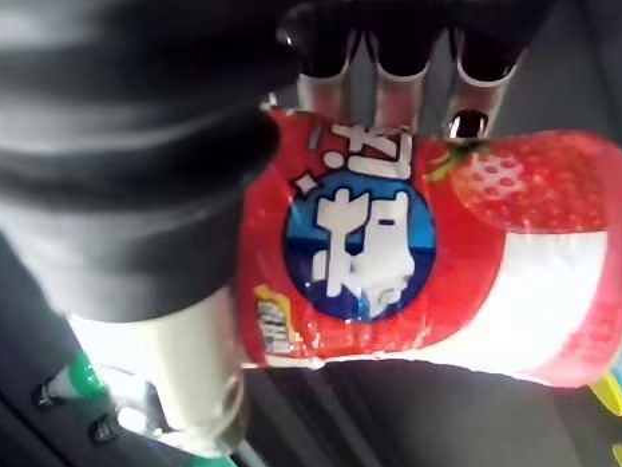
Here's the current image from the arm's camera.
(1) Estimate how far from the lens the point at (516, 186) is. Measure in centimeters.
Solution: That's 9.2 centimeters.
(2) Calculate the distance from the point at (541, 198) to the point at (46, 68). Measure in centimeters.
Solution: Estimated: 9.2 centimeters.
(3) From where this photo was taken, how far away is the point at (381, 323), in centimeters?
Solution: The depth is 8.8 centimeters.
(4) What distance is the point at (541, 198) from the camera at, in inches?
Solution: The camera is 3.5 inches from the point at (541, 198).
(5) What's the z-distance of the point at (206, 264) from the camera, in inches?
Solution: Its depth is about 2.6 inches.
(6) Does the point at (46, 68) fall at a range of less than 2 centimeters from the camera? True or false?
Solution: False
